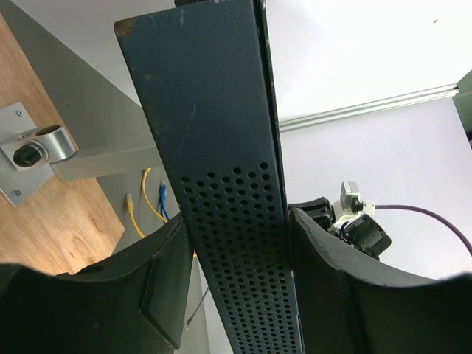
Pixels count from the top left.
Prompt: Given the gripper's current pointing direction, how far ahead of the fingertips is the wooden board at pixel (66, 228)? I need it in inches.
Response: About 4.8 inches.

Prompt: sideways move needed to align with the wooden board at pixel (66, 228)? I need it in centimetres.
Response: 24.7 centimetres to the left.

